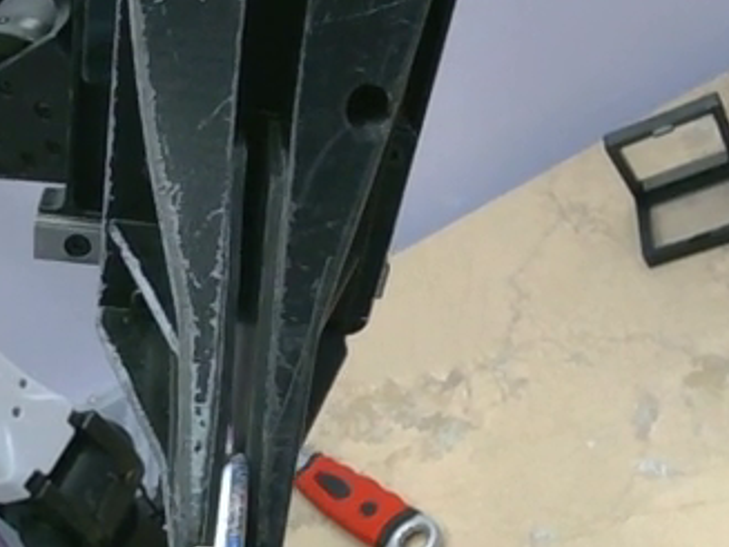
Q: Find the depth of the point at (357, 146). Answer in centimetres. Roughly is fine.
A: 17
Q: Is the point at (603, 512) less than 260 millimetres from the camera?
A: nope
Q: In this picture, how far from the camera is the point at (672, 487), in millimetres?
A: 513
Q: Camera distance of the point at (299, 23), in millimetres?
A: 170
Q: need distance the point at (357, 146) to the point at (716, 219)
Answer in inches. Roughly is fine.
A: 21
